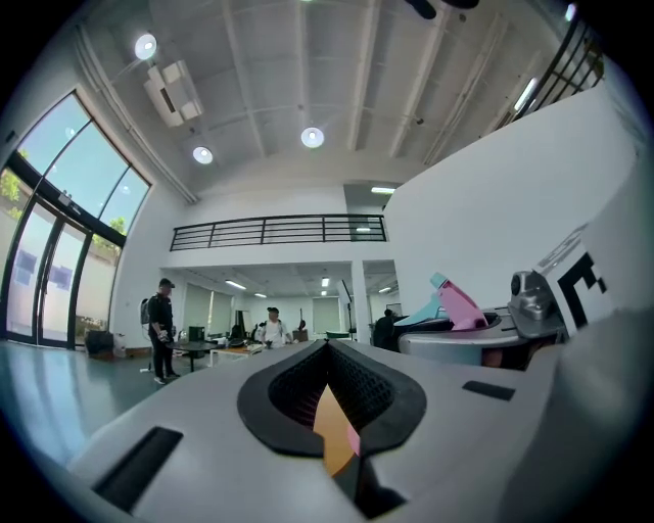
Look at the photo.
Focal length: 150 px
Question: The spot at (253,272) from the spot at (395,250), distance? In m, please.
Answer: 3.31

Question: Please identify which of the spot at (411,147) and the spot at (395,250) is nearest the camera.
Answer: spot at (395,250)

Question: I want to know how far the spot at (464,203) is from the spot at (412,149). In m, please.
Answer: 3.73

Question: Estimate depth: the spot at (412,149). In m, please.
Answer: 3.58

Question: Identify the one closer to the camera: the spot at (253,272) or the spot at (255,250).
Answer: spot at (255,250)

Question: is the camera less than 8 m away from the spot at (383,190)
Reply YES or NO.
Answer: YES

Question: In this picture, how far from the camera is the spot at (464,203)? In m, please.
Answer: 1.27

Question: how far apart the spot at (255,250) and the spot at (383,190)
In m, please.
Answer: 3.81

